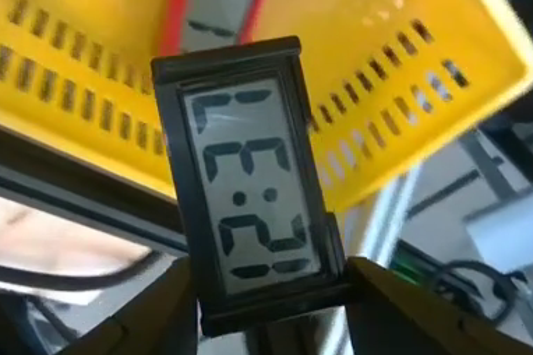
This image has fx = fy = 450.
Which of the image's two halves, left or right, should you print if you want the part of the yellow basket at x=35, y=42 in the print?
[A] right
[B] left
[B]
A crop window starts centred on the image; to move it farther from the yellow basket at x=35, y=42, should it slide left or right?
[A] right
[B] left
[A]
